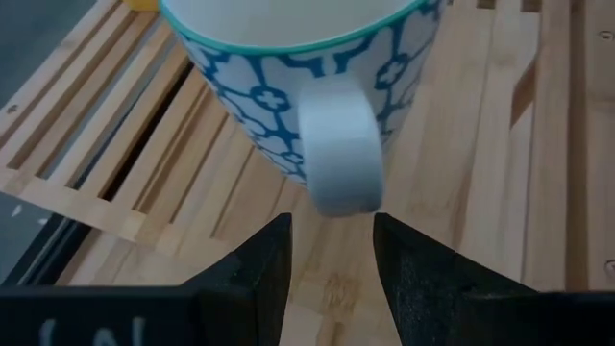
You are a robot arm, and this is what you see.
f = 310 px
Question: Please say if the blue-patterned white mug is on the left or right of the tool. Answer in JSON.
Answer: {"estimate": "left"}

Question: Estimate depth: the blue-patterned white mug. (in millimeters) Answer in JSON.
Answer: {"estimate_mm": 66}

